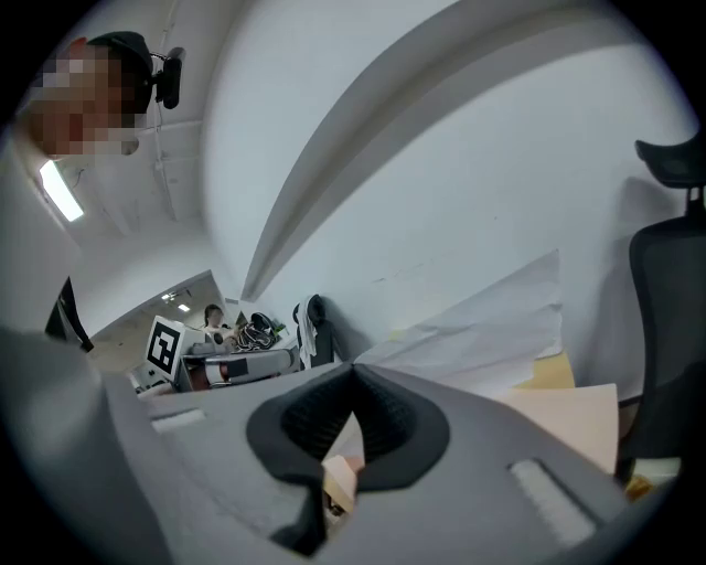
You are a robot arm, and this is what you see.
Q: Point (395, 330) is how far from the camera? Tell me briefly.
A: It's about 77.7 centimetres away.
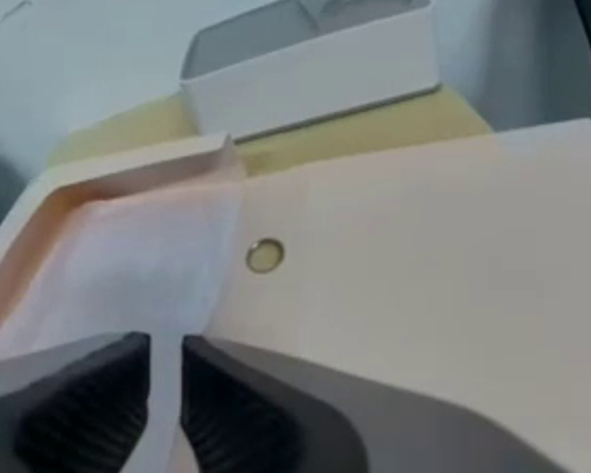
Q: Point (330, 254) is how far from the camera? Tell me briefly.
A: It's about 23.0 centimetres away.
